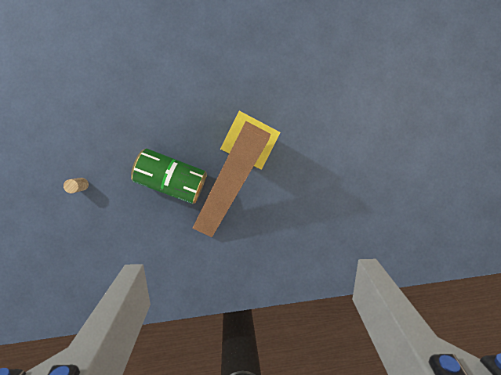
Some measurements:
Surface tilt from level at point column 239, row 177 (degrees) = 34
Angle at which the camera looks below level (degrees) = 83
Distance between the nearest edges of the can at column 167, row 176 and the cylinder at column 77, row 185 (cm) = 9
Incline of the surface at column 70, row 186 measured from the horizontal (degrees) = 0
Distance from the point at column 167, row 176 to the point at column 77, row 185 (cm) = 17
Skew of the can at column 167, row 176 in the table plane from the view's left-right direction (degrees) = 22
